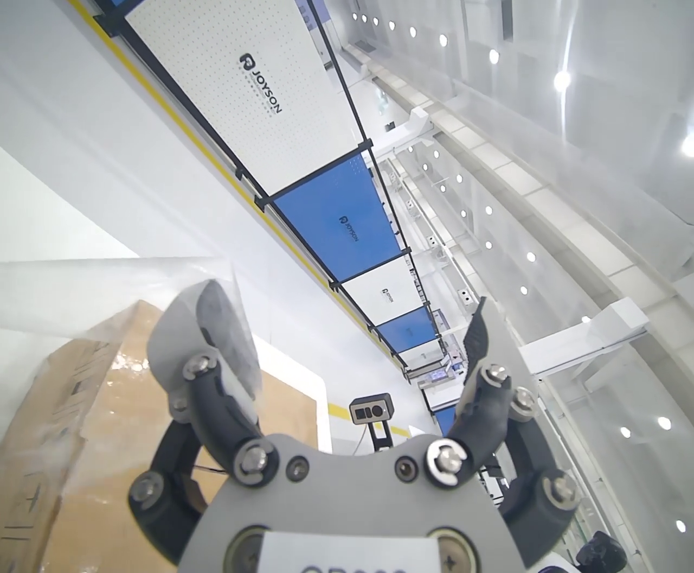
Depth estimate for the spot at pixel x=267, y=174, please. Approximately 223 centimetres.
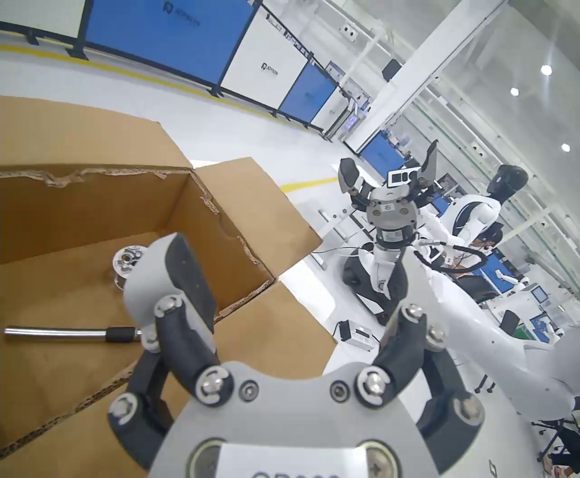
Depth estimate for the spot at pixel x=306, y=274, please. Approximately 66 centimetres.
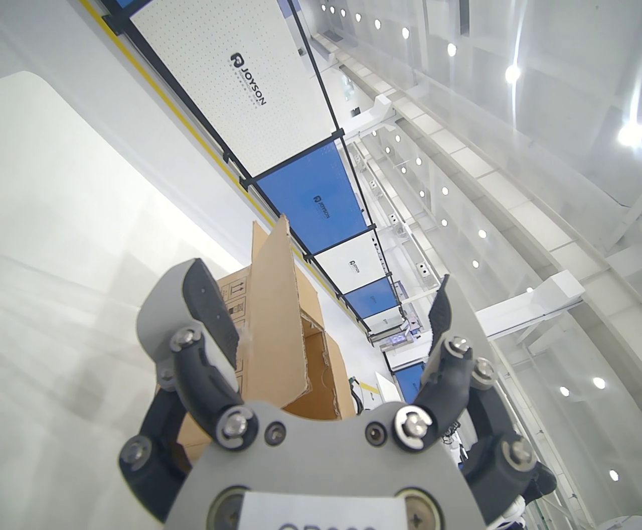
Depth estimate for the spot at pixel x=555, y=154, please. Approximately 598 centimetres.
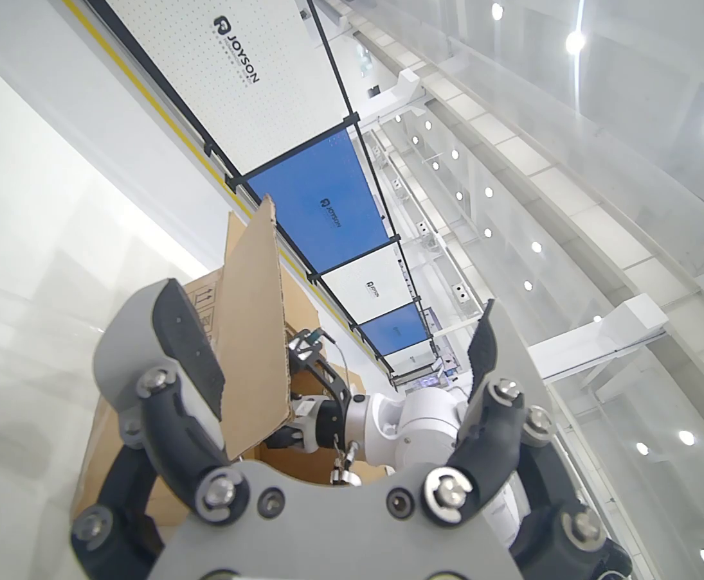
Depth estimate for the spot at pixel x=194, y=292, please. Approximately 36 centimetres.
